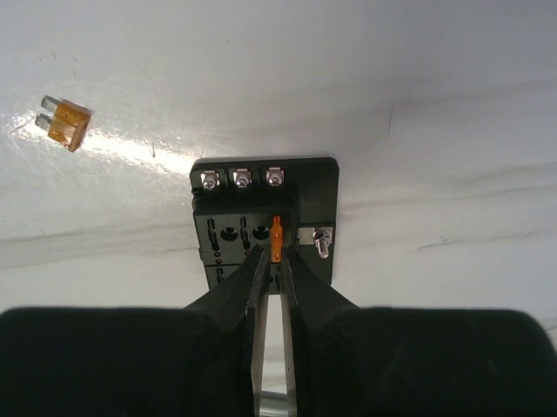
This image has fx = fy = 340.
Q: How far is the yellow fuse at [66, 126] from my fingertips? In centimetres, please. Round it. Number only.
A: 10
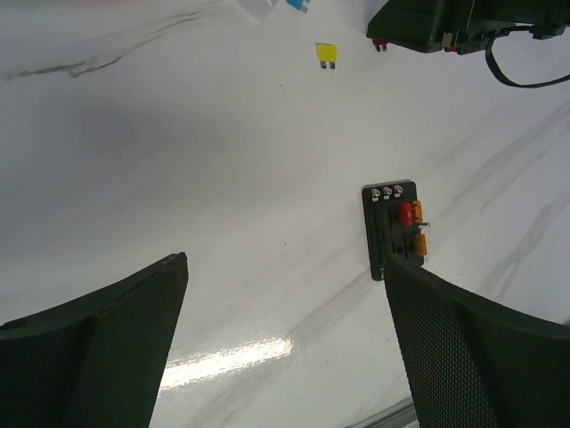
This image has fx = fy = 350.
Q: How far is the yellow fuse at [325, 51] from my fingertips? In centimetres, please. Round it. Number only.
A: 22
